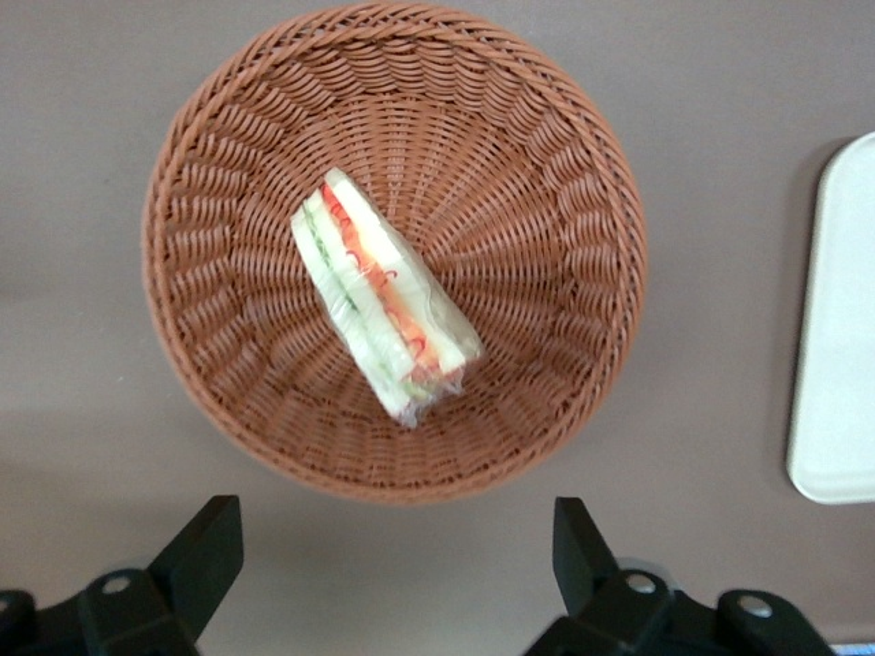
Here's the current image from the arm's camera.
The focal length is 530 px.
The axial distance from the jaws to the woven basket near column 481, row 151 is 18.6 centimetres.
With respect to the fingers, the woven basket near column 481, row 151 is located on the right.
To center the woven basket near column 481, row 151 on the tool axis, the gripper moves 3.8 centimetres right and 13.6 centimetres up.
